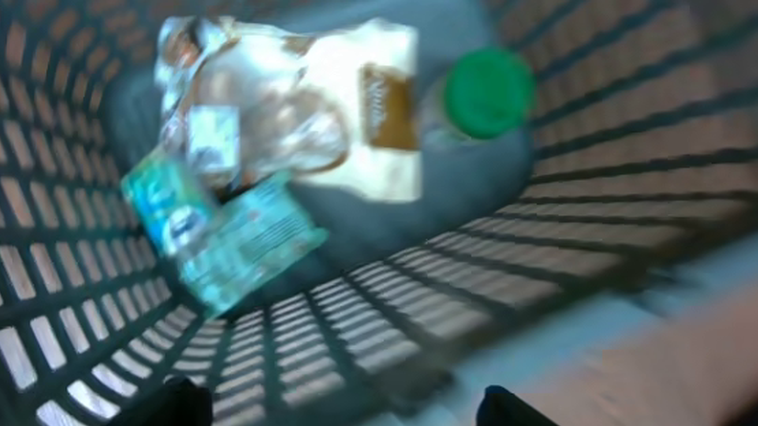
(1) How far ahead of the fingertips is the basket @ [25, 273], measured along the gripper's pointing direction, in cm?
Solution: The remaining forward travel before the fingers are even with the basket @ [25, 273] is 10.2 cm.
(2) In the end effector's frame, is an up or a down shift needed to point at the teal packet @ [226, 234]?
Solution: For pointing at the teal packet @ [226, 234], the required vertical shift in gripper coordinates is down.
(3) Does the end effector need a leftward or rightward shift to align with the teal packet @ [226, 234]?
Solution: For alignment with the teal packet @ [226, 234], the direction of travel is left.
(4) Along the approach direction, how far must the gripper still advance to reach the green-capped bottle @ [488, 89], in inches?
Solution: Looking down the gripper's axis, the fingertips are behind the green-capped bottle @ [488, 89] by 11.1 in.
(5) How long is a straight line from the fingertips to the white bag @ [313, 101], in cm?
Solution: From the fingertips, the distance to the white bag @ [313, 101] comes to 31.2 cm.
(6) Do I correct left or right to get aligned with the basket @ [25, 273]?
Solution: To grasp the basket @ [25, 273], the jaws have to slide left.
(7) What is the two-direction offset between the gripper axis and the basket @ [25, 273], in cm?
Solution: In the gripper's frame, pointing the fingers straight at the basket @ [25, 273] calls for a shift of 14.3 cm to the left and 2.6 cm down.
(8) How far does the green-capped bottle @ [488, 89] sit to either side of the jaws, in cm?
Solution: The lateral shift required before the jaws line up with the green-capped bottle @ [488, 89] is 11.1 cm to the right.
